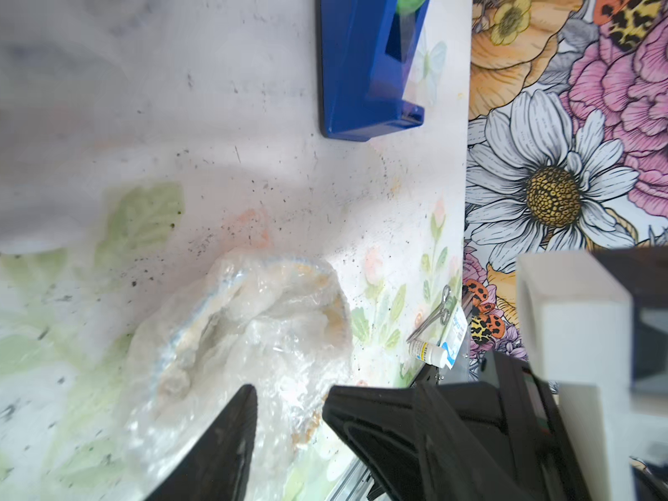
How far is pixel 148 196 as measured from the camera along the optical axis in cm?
14.0

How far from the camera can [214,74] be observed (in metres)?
0.154

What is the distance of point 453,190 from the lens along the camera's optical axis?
46.0 cm

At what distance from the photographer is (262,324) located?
174 millimetres

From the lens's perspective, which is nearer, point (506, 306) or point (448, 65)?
point (448, 65)

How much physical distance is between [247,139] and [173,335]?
11.2 centimetres

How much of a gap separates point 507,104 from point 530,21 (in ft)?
0.373

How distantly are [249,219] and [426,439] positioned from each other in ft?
0.483

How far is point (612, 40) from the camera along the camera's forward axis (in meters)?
0.390

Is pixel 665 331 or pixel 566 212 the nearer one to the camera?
pixel 665 331

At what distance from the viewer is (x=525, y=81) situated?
0.462 metres

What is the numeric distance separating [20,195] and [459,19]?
499 millimetres

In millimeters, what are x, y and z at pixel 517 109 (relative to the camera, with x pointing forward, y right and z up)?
(481, 325, 234)

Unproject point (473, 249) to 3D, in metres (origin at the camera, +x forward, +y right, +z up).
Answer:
(0.607, 0.305, 0.002)

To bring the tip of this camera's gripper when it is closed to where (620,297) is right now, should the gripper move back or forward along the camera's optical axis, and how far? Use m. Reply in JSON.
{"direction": "back", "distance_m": 0.027}

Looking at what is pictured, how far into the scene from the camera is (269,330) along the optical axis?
0.177m

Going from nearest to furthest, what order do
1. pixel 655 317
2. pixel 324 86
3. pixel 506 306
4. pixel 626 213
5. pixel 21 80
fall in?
pixel 655 317 → pixel 21 80 → pixel 324 86 → pixel 626 213 → pixel 506 306

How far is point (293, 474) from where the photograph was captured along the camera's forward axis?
25.6cm

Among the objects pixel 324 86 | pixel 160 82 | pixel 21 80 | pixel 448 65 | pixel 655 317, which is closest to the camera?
pixel 655 317

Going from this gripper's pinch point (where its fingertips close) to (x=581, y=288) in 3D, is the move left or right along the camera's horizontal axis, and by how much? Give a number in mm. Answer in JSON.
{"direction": "right", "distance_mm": 66}

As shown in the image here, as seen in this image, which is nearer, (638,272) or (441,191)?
(638,272)

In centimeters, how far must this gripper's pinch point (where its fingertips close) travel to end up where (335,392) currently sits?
5.8

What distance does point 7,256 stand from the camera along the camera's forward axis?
0.110m

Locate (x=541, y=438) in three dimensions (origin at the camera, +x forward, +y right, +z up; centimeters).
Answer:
(11.2, 8.3, -7.0)

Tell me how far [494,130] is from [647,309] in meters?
0.548

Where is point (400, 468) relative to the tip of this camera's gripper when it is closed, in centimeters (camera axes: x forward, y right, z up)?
(4.3, 3.0, -5.2)

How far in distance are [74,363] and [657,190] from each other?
68.2 centimetres
